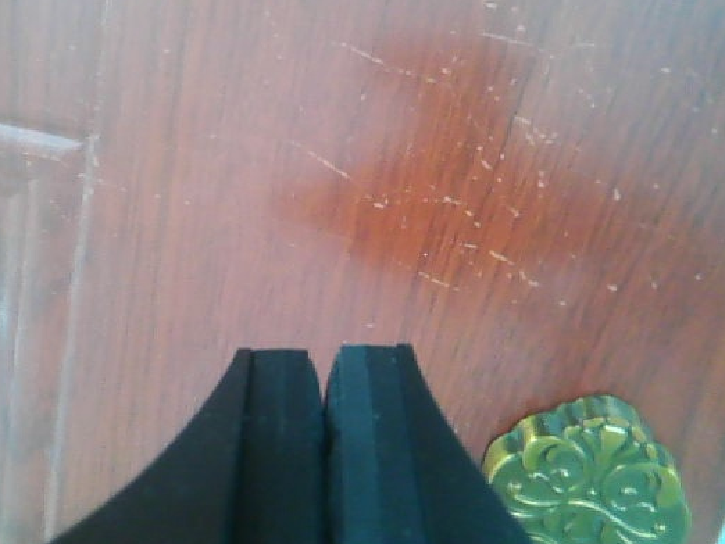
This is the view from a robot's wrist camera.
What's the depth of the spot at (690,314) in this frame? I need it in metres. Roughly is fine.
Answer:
0.20 m.
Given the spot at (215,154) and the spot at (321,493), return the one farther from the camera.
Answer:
The spot at (215,154).
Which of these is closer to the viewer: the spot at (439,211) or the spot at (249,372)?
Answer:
The spot at (249,372).
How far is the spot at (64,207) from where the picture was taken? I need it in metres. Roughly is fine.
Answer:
0.20 m.
